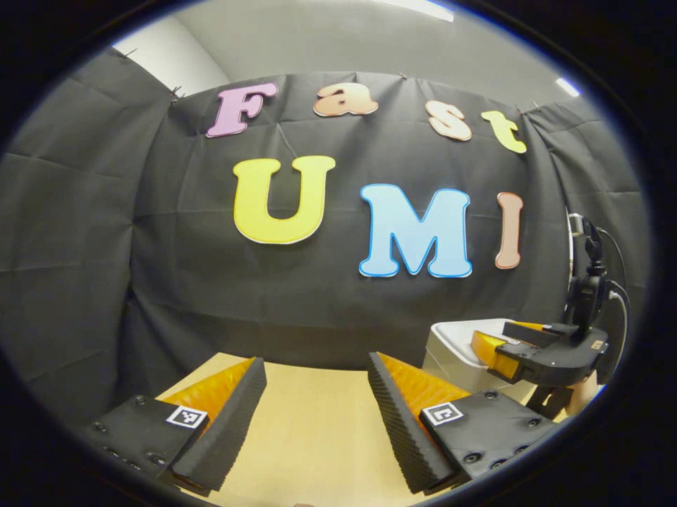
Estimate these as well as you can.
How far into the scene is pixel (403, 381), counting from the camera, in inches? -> Approximately 4.2 in.
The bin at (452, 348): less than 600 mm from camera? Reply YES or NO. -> YES.
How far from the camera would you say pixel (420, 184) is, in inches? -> Approximately 29.8 in.
